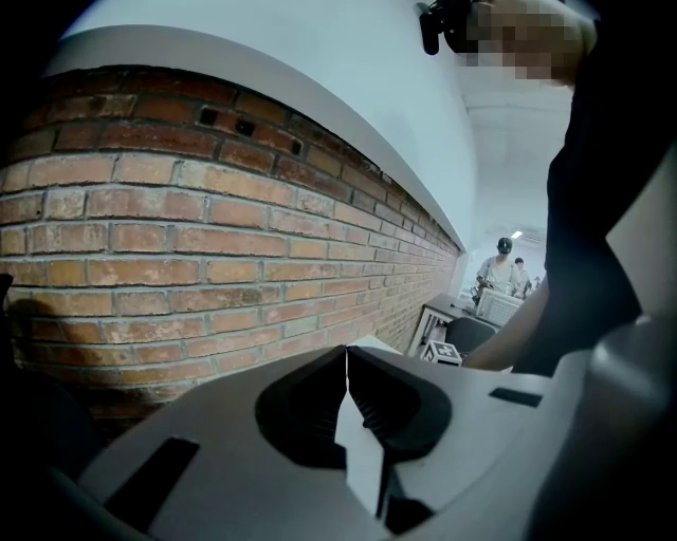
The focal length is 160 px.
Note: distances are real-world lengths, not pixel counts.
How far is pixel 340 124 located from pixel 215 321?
1.661ft

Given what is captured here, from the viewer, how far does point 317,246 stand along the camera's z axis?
43.1 cm

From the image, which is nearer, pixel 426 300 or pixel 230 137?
pixel 230 137

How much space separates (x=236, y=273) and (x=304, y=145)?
0.332 meters

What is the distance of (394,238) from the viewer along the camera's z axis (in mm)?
702

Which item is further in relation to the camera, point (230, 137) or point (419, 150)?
point (419, 150)

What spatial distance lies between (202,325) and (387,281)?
726mm

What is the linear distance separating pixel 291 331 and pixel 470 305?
1944mm

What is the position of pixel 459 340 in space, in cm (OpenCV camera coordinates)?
(99.4, 59.1, 108.8)

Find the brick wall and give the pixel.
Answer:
[190, 232]

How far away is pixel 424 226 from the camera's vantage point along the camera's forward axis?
92.9cm

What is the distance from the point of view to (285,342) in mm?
432

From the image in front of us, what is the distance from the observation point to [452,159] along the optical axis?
681 mm

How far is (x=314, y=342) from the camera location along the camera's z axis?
0.518 metres

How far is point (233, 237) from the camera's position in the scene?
0.281 metres

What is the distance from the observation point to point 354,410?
36.2 centimetres

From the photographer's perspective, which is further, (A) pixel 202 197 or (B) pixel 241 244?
(B) pixel 241 244

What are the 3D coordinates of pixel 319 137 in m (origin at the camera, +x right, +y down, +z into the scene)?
(-0.051, -0.338, 0.337)
